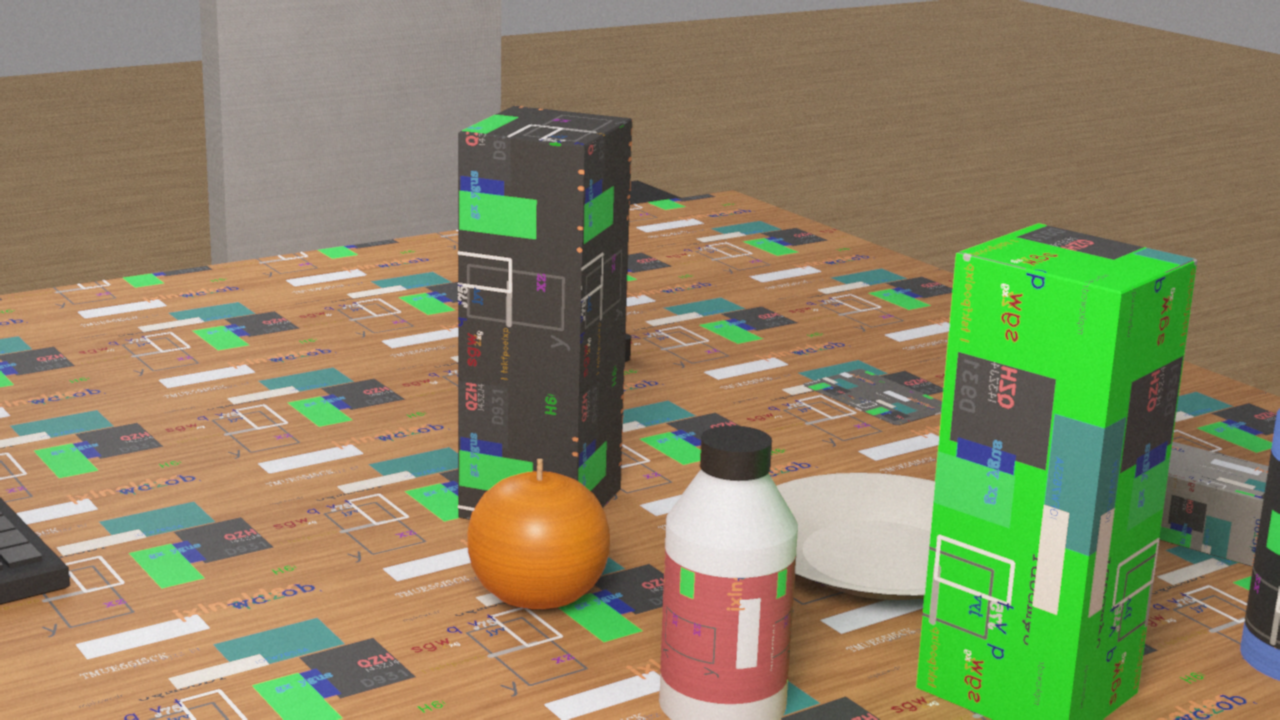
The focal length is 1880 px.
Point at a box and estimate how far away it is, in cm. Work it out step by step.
Pixel: (1051, 472)
Edge pixels: (937, 460), (1165, 492)
Size in the image = √((1165 - 937)² + (492 - 460)²) = 230 px
Physical size ≈ 10.0 cm
Distance from the camera = focal length × physical size / size in the image = 1880 × 10.0 / 230 = 81.7 cm
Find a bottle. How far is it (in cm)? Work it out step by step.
Pixel: (728, 586)
Edge pixels: (664, 570), (794, 576)
Size in the image = √((794 - 664)² + (576 - 570)²) = 130 px
Physical size ≈ 5.5 cm
Distance from the camera = focal length × physical size / size in the image = 1880 × 5.5 / 130 = 79.5 cm
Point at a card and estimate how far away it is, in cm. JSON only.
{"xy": [877, 396], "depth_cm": 119.8}
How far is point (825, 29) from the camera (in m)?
6.334
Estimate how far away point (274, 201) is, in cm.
301.7
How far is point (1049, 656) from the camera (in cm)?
79.6
